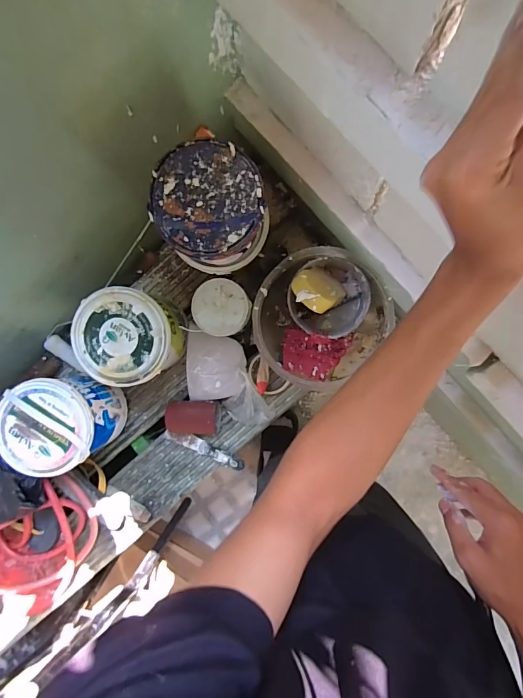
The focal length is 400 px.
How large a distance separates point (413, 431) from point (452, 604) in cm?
99.5

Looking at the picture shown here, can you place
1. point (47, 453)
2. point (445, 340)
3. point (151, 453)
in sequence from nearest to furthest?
point (445, 340) < point (47, 453) < point (151, 453)

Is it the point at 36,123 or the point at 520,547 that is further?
the point at 36,123

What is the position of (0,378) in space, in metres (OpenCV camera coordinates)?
(-0.570, 0.065, 0.878)

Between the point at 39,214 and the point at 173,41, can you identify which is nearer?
the point at 173,41

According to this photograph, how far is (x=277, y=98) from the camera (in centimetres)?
60.9

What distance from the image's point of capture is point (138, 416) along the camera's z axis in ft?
3.067

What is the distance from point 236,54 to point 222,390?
56.9cm

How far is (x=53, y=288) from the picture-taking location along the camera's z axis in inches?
30.06

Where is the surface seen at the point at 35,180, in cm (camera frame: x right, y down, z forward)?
(-30.4, -22.7, 54.1)

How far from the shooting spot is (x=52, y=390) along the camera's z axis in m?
0.734

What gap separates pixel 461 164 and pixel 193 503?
1418 millimetres

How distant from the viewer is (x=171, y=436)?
3.013ft

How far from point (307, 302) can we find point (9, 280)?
19.46 inches

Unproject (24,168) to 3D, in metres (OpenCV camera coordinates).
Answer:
(-0.304, -0.232, 0.517)

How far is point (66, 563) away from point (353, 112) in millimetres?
1009

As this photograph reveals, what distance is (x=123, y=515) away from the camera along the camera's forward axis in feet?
2.933

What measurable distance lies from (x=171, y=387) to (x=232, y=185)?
0.526m

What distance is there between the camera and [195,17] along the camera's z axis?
19.34 inches

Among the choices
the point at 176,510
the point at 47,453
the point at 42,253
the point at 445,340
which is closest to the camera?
the point at 445,340

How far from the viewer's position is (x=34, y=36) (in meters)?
0.396

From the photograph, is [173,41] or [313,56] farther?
[173,41]

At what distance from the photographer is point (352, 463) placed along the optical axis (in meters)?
0.323
